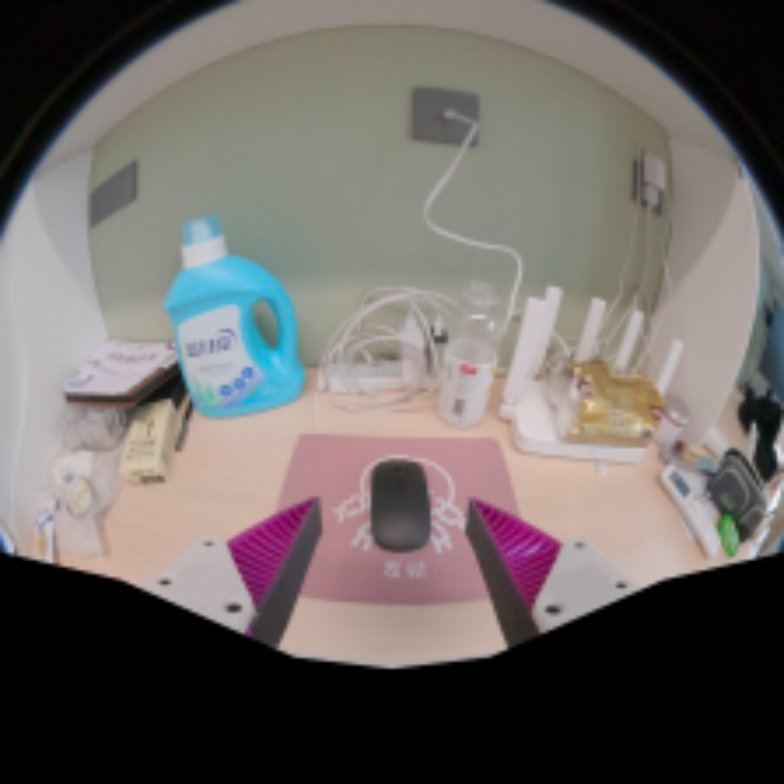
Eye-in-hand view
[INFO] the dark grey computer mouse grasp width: 2 inches.
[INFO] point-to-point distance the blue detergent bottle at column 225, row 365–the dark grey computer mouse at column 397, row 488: 10 inches.
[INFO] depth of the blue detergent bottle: 14 inches.
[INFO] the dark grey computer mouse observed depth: 12 inches.
